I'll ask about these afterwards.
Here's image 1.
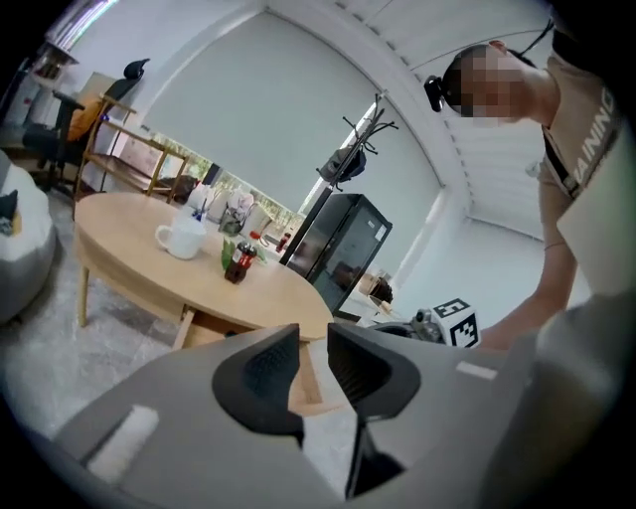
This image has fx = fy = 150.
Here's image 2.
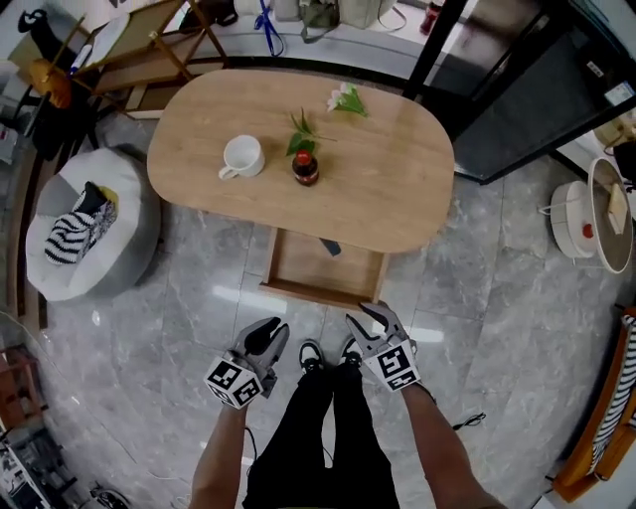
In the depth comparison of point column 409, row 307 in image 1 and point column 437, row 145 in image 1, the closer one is point column 437, row 145 in image 1.
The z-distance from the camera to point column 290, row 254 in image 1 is 927 millimeters.
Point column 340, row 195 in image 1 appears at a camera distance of 1065 millimeters.
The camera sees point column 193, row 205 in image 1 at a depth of 884 millimeters.
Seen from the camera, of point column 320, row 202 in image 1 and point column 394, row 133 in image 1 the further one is point column 394, row 133 in image 1.
